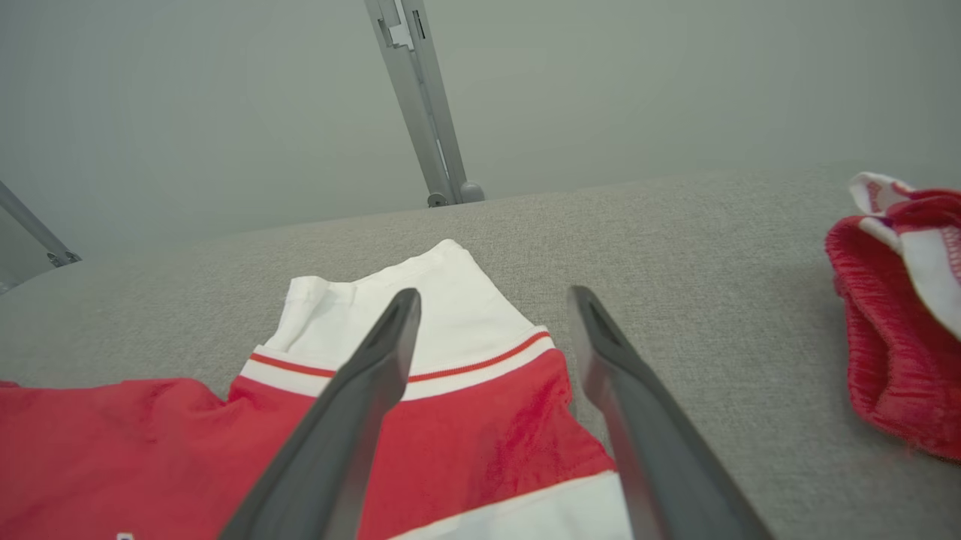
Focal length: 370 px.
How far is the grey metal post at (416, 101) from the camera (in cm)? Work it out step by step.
Physical size ≈ 7.4 cm
Opposite edges: (400, 107), (445, 93)
Apparent size = √((445 − 400)² + (107 − 93)²) = 47 px
Depth = focal length × physical size / apparent size = 370 × 7.4 / 47 = 58.3 cm
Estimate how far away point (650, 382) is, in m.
0.07
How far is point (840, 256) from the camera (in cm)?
15.3
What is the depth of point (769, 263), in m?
0.20
